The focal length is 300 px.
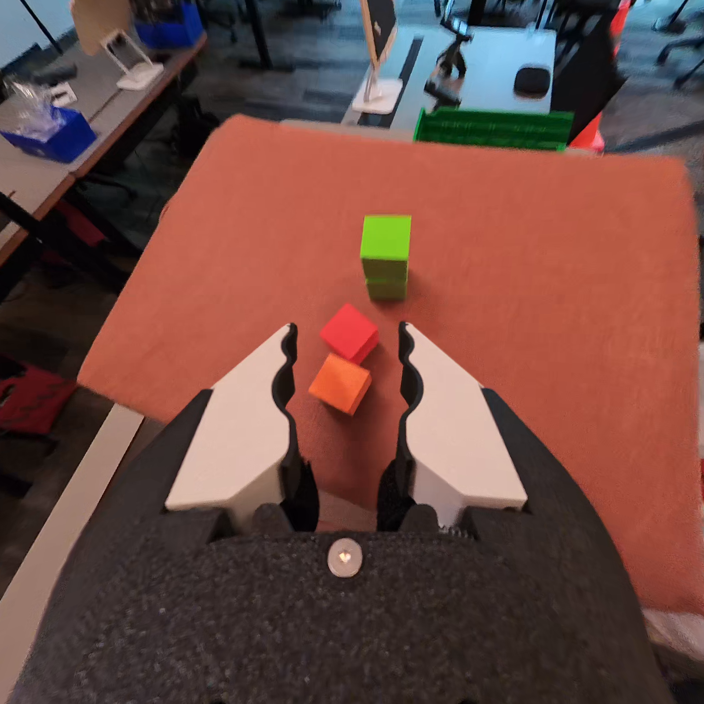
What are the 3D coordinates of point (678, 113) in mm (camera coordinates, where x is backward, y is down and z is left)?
(-2203, -1779, -2432)

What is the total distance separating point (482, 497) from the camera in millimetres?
63

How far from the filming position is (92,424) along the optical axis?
1.567 meters

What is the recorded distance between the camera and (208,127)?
223.0 centimetres

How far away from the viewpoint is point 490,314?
184 mm

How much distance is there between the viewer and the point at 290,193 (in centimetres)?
23.5

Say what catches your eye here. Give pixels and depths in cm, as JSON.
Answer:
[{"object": "rust cloth", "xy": [495, 236], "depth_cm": 19.9}, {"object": "red cube", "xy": [349, 333], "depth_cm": 17.1}]

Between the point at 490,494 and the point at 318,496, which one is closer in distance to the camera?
the point at 490,494

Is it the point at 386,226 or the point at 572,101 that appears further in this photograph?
the point at 572,101

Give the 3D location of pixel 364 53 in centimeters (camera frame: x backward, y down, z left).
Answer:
(-280.4, -283.5, -12.0)

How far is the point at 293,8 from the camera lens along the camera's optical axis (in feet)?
10.619

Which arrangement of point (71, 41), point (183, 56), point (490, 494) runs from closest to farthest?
1. point (490, 494)
2. point (183, 56)
3. point (71, 41)

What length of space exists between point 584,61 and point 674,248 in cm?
140.6

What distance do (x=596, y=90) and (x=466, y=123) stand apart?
0.723 metres

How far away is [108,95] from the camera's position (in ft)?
4.856

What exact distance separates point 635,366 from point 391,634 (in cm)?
19.3

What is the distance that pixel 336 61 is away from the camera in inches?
109.67

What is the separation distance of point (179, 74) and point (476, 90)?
1602 mm
